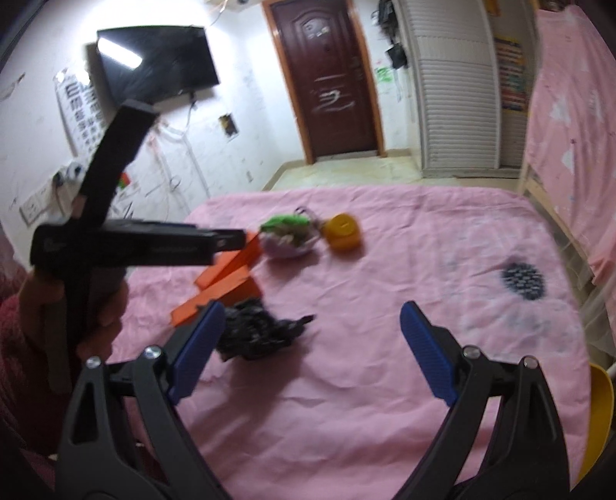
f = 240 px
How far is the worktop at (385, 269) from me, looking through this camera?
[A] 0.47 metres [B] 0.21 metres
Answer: [B]
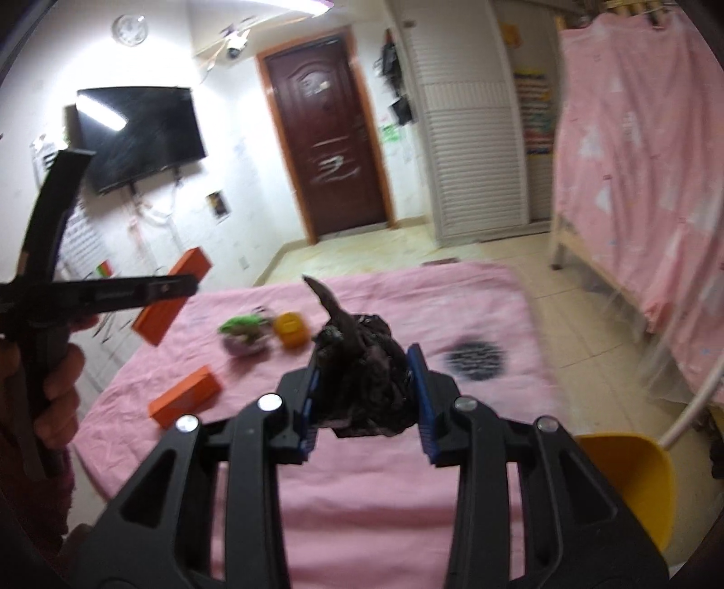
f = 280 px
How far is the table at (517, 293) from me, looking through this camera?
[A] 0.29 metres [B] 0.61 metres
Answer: [A]
